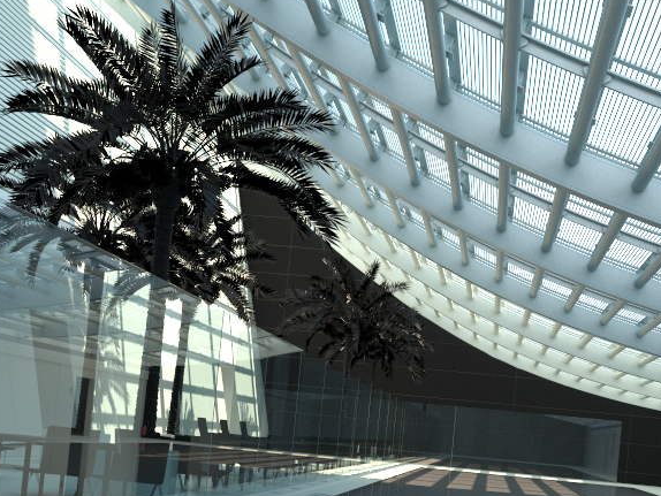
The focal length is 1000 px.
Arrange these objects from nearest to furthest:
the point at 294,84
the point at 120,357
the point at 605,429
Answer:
1. the point at 120,357
2. the point at 294,84
3. the point at 605,429

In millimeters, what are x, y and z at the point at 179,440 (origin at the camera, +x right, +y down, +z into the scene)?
(-1842, 2333, 12205)

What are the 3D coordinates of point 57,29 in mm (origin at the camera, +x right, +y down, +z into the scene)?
(-6998, -5512, 28041)

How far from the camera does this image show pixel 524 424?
41.6 metres

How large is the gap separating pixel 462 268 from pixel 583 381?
1891 centimetres

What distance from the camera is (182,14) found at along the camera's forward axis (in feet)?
69.3

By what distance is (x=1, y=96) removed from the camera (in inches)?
940

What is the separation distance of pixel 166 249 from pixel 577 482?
28006mm

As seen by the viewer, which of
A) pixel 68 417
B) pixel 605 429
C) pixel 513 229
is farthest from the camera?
pixel 605 429

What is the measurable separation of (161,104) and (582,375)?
83.6 ft

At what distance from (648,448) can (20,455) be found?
1495 inches

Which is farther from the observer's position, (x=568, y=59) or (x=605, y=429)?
(x=605, y=429)

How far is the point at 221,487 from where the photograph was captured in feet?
46.6

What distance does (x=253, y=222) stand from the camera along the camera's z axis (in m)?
46.5

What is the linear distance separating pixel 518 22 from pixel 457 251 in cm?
1583

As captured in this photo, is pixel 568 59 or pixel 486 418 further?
pixel 486 418

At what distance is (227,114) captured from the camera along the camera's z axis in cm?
1336

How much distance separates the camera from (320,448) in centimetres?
2216

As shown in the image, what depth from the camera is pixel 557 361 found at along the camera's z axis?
36713mm

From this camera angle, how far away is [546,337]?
31.0 m

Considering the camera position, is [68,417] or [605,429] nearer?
[68,417]

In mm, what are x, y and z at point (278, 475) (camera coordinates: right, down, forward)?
(-965, 4098, 17903)

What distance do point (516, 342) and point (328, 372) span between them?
1615 cm
